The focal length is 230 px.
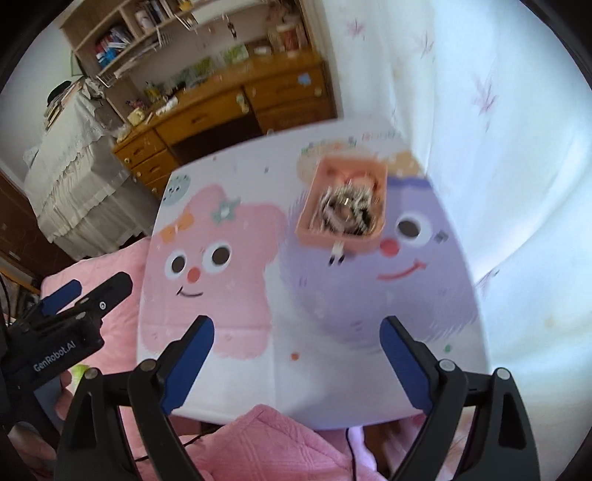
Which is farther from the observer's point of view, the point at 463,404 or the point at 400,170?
the point at 400,170

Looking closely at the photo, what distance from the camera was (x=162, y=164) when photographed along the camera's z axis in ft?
3.438

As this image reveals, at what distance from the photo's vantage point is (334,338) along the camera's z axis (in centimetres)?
31.3

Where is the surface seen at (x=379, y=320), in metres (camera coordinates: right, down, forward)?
(0.122, 0.098, 0.307)

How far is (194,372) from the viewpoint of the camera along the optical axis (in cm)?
8.4

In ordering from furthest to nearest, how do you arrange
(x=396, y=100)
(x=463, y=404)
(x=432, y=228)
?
(x=396, y=100), (x=432, y=228), (x=463, y=404)

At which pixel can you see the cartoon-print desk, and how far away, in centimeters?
(315, 389), 28.6 centimeters

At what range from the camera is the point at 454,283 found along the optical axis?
296 millimetres

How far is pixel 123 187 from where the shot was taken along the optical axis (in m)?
1.066

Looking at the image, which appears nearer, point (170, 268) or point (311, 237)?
point (311, 237)

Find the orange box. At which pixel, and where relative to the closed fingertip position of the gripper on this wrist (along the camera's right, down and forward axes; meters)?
(342, 202), offset (0.075, -0.122, 0.232)

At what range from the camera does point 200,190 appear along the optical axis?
532 millimetres

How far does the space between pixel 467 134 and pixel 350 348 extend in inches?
13.36

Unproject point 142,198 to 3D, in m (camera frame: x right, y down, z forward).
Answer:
(-1.035, -0.377, 1.225)

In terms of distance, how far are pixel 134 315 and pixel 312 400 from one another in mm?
655

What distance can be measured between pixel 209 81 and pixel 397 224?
113.4 cm

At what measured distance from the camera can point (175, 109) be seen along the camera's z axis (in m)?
0.772

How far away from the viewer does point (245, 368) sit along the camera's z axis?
322mm

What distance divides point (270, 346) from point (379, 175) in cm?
36.1
